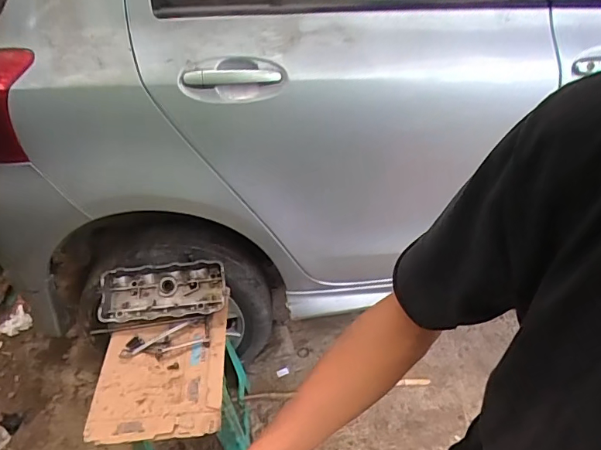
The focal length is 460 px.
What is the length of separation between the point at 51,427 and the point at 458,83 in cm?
154.4

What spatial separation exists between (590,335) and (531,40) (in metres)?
1.032

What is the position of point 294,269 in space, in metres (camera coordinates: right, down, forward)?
(-0.016, 0.126, 1.309)

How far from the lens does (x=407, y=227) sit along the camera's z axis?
55.12 inches

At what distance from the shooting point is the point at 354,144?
1.181 meters

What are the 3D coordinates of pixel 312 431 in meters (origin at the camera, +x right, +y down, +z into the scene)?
(0.011, 0.190, 0.423)

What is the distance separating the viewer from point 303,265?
131.6 centimetres

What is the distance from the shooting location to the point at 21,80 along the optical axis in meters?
1.075

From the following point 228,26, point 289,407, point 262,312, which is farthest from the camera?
point 262,312

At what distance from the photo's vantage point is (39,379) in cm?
153.8

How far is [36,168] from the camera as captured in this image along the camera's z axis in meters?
1.060

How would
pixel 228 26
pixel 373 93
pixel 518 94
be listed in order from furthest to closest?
pixel 518 94 → pixel 373 93 → pixel 228 26

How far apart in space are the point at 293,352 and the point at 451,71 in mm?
1006

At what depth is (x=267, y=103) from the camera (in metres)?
1.017

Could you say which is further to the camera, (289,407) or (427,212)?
(427,212)

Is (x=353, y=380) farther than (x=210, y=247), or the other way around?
(x=210, y=247)

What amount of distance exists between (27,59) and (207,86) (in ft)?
1.380

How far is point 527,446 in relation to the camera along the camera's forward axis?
33.2 cm

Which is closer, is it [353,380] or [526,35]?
[353,380]

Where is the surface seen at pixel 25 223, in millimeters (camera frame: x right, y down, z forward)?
(-703, -5, 1178)

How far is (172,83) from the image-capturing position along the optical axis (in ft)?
3.339

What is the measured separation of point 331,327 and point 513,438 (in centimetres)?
138.0

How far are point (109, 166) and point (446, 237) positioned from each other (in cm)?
87.4
